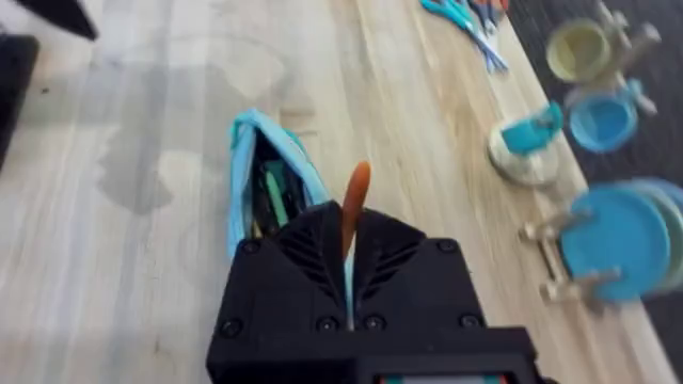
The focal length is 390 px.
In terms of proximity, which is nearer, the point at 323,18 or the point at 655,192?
the point at 655,192

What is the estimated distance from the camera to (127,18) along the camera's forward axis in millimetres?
533

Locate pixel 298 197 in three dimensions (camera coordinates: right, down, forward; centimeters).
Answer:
(-4.8, 1.2, 39.3)

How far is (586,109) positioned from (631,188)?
93 millimetres

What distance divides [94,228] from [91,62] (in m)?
0.231

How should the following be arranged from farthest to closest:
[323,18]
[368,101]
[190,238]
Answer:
[323,18] → [368,101] → [190,238]

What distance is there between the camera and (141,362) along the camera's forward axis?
13.33 inches

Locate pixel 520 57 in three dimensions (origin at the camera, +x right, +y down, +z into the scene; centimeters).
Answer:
(28.4, -21.1, 63.6)

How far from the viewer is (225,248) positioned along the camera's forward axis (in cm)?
40.1

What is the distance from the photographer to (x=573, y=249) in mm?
444

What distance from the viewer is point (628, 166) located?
132.5 cm

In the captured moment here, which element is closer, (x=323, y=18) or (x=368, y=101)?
(x=368, y=101)

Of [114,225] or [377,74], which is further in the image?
[377,74]

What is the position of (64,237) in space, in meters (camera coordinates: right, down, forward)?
(-0.274, 0.050, 0.379)

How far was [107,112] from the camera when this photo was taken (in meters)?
0.455

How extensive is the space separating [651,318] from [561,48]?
1.076 feet

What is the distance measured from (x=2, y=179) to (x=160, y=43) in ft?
0.806

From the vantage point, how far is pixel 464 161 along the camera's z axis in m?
0.511

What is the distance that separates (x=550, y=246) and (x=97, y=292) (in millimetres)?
484

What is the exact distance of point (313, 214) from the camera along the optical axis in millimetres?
168

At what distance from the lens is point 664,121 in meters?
1.231

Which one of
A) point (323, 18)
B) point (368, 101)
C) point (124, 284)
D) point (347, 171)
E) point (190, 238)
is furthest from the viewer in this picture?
point (323, 18)

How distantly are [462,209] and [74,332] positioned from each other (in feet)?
1.361
